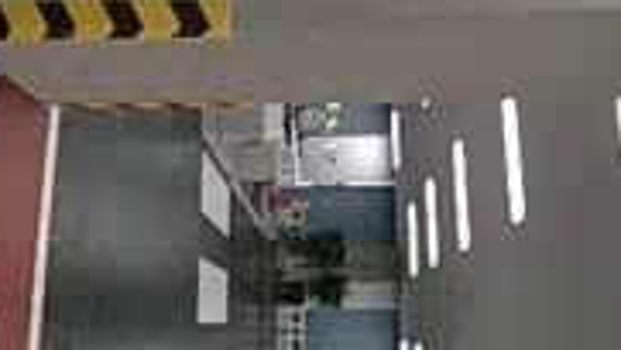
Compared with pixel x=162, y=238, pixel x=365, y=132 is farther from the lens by 930 cm.
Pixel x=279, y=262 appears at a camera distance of 1488 cm.
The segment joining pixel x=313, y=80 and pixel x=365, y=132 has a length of 1195 cm.
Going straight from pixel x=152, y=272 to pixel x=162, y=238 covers 36 cm.
